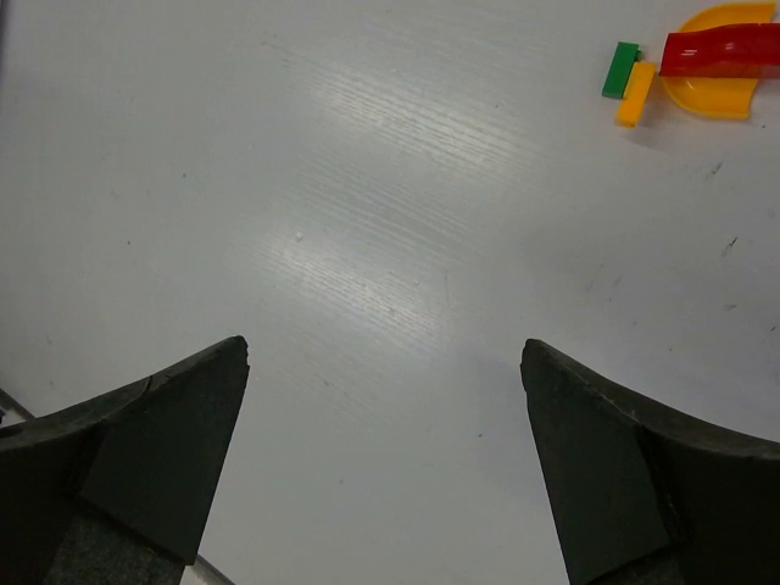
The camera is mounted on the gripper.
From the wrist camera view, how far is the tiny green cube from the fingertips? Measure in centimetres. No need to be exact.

19 centimetres

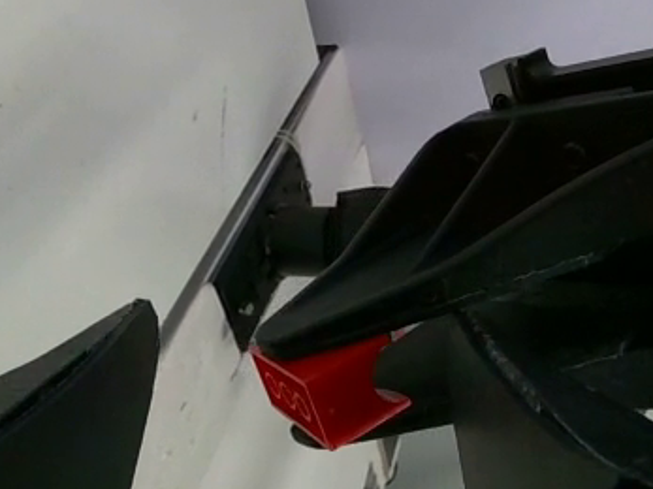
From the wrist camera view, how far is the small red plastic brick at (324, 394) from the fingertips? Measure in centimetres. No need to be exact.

2 centimetres

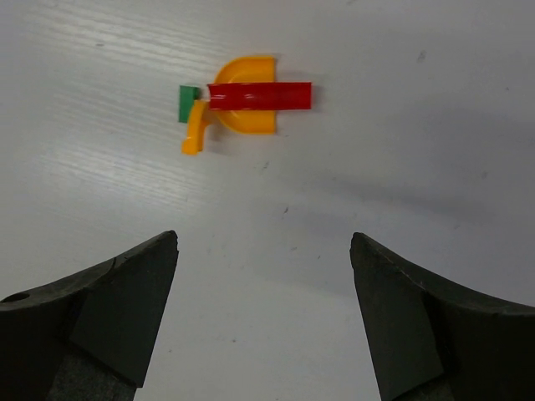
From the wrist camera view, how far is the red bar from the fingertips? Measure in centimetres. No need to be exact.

9 centimetres

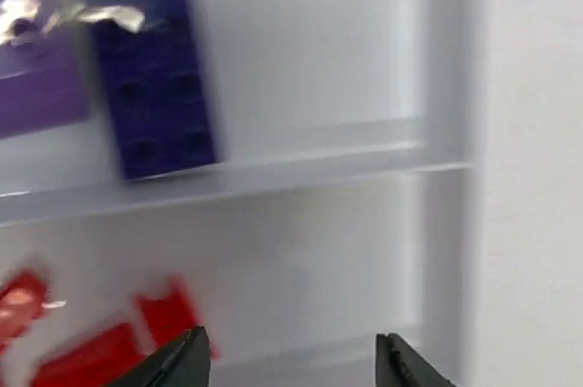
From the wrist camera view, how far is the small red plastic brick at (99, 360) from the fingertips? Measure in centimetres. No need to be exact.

7 centimetres

